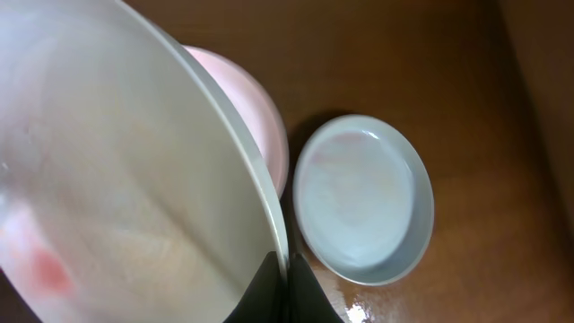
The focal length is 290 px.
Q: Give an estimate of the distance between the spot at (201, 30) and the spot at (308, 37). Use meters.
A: ~0.131 meters
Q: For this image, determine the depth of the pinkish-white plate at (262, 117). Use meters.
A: ~0.289 meters
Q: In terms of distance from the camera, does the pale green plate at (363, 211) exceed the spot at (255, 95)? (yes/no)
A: yes
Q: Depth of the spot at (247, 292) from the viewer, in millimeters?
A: ~67 millimeters
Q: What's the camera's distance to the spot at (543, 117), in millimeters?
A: ~513 millimeters
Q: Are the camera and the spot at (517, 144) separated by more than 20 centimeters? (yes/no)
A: yes
